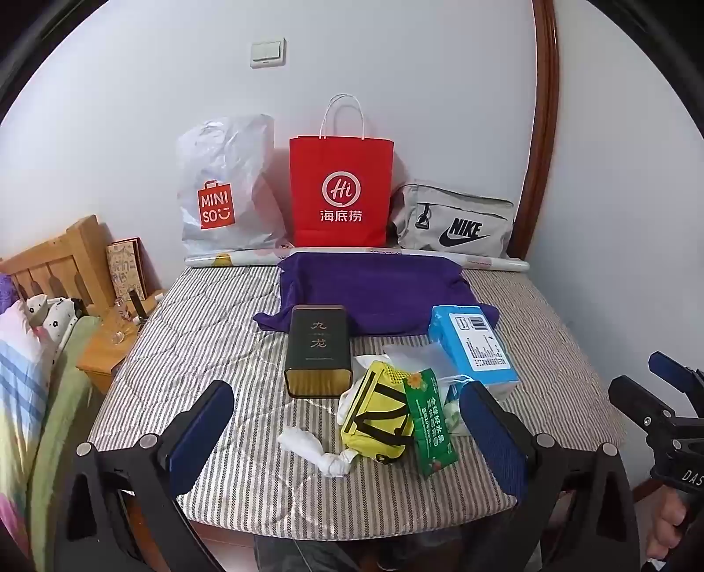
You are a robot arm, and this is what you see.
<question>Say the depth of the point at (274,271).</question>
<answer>578mm.</answer>
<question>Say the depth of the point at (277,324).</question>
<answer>413mm.</answer>
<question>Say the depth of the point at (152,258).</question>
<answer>737mm.</answer>
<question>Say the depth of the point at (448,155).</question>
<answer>637mm.</answer>
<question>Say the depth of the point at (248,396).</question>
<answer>332mm.</answer>
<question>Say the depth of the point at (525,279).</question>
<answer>630mm.</answer>
